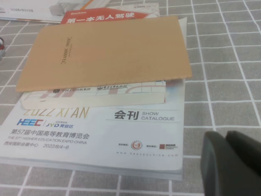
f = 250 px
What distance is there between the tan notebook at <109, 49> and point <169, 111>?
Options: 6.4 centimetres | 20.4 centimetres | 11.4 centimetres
11.4 centimetres
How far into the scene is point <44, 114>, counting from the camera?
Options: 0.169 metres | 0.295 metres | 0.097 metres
0.295 metres
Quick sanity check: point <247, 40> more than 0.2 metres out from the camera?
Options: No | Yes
Yes
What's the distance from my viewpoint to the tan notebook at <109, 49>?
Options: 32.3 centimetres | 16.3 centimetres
32.3 centimetres
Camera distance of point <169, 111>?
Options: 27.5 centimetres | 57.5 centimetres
27.5 centimetres
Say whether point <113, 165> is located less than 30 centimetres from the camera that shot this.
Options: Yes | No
Yes
